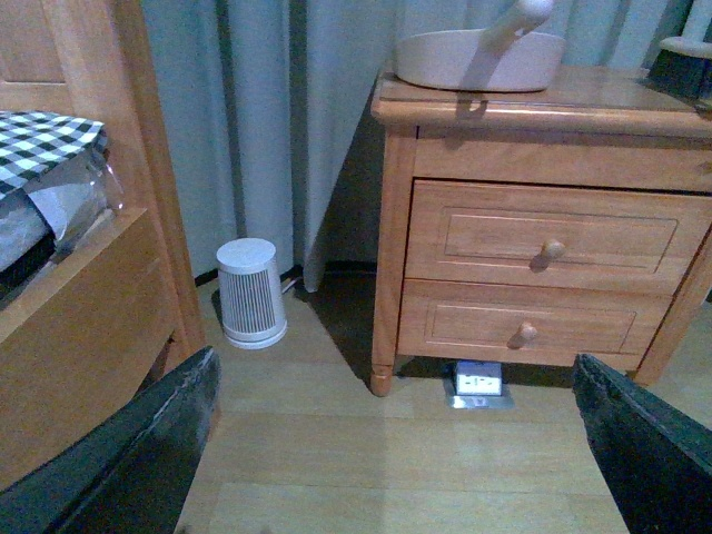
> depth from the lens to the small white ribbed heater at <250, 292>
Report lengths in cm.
81.2cm
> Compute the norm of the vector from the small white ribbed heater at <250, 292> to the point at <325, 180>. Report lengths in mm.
264mm
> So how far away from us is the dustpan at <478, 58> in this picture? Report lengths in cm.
52.3cm
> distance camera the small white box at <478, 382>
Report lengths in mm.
769mm
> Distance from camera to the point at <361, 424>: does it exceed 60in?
no
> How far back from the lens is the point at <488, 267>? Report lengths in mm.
618mm
